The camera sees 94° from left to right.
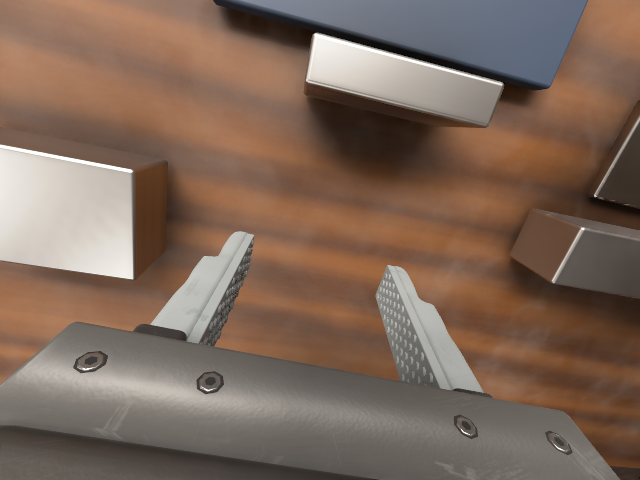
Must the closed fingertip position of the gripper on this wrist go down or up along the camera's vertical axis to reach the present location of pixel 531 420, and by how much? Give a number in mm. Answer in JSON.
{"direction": "down", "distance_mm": 26}

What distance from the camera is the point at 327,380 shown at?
6.1 cm

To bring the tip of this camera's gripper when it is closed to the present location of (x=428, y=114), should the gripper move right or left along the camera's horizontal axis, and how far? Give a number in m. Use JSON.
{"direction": "right", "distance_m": 0.046}

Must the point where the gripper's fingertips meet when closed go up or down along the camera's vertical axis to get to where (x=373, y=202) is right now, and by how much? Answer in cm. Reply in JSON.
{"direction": "up", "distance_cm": 3.8}

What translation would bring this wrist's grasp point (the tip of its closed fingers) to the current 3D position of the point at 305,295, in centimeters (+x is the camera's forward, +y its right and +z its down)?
(6.2, -0.9, 2.6)

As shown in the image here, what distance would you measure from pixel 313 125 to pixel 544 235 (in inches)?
6.14

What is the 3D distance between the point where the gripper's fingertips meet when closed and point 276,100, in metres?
0.10

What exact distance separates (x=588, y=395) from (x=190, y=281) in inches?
14.16

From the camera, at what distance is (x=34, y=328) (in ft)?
0.69

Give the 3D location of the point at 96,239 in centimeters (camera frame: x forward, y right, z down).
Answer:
(14.8, -11.2, 0.0)

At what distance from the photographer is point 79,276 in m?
0.20

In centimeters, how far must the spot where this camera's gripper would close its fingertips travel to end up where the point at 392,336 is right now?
5.0

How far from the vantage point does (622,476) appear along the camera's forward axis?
5.363 feet

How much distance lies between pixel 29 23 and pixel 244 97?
107 millimetres

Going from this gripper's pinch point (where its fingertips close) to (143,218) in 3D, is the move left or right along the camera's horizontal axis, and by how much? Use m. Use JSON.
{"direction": "left", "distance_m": 0.091}

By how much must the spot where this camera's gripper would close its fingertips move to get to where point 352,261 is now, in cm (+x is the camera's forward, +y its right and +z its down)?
(5.4, 2.4, 0.1)

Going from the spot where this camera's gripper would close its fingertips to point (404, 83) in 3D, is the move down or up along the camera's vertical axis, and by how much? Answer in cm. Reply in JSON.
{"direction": "up", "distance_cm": 7.5}

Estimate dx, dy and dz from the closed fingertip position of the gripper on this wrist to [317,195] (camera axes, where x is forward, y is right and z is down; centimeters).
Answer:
(3.6, 0.0, -4.2)

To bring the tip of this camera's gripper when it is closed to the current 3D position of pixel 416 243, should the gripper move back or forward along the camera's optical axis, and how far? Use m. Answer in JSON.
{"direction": "forward", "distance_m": 0.052}

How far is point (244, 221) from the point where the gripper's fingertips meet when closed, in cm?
6.6
